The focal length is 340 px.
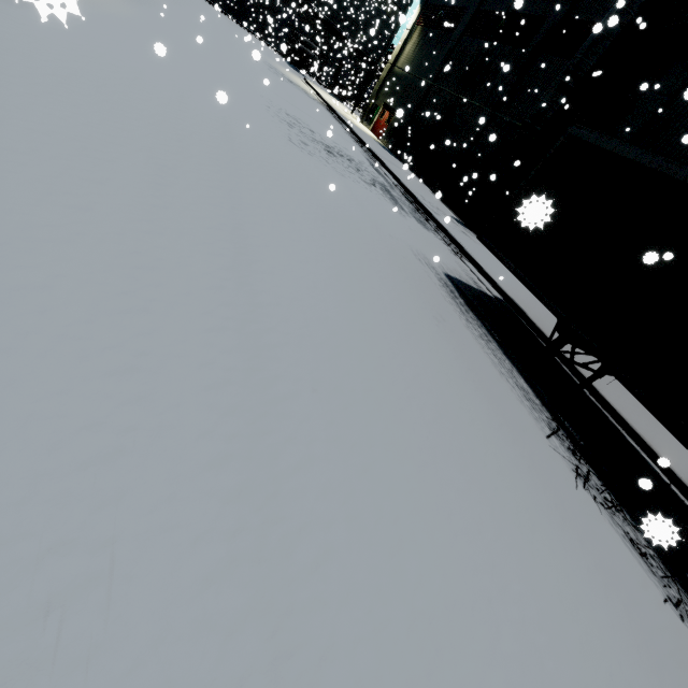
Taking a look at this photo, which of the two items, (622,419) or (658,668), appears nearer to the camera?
(658,668)

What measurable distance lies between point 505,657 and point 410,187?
17.1 meters

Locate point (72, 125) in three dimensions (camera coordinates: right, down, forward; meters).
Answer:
(-3.38, -2.72, 4.28)

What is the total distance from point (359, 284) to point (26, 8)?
8138mm

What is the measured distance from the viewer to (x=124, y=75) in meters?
6.66

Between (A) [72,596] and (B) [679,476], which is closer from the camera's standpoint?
(A) [72,596]

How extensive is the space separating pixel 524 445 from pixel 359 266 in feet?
12.6

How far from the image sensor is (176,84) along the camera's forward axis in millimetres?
8250

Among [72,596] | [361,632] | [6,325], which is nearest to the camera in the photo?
[72,596]

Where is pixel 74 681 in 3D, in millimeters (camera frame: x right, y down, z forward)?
(-1045, 1308, 1335)

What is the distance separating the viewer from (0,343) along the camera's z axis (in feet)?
6.71

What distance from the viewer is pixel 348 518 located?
98.0 inches

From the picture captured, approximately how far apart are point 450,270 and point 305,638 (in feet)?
31.3

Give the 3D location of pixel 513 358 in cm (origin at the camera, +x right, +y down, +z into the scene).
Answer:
(356, 31, 724)

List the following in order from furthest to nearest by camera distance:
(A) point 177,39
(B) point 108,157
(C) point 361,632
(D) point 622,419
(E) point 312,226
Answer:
(A) point 177,39 → (D) point 622,419 → (E) point 312,226 → (B) point 108,157 → (C) point 361,632

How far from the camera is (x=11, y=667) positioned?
4.20 ft

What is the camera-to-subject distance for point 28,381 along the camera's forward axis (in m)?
1.99

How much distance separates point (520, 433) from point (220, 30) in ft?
107

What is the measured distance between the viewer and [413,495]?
2.96 metres

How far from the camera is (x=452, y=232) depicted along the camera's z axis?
1324cm

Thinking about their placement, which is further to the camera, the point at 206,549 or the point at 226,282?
the point at 226,282

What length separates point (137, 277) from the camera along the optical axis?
3.04 m

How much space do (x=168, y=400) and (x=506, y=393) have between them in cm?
517
